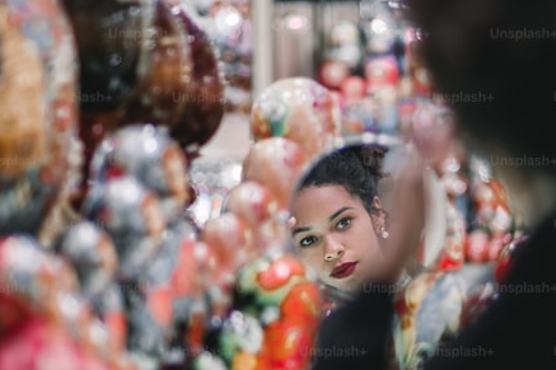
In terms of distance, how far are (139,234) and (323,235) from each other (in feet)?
1.17

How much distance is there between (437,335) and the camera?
6.16 ft

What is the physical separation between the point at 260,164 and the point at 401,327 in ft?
0.84

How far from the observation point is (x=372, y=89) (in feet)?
18.0

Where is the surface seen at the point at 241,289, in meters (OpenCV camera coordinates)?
(-0.04, 0.11, 1.79)

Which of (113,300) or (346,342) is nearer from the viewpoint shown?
(346,342)

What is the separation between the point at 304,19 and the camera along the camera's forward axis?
5565 millimetres

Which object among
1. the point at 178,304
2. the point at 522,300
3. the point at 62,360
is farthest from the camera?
the point at 178,304

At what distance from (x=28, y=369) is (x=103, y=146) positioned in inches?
12.1

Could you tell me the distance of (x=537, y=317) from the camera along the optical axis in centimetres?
110

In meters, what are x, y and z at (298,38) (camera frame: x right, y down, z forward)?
(0.07, -0.47, 5.57)

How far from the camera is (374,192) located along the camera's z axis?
189cm

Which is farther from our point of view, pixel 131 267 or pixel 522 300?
pixel 131 267

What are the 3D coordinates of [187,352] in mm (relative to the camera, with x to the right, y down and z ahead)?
(-88, 164, 1669)

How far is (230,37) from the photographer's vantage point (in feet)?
15.6

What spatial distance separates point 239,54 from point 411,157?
4.20 m

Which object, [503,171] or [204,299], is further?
[204,299]

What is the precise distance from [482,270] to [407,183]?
0.85m

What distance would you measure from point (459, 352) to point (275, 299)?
72 centimetres

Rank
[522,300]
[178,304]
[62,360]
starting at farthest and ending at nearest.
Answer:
[178,304] > [62,360] > [522,300]

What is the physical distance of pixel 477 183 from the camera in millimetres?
3191

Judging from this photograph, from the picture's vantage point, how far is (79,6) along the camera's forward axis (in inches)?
62.5

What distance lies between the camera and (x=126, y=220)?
61.5 inches
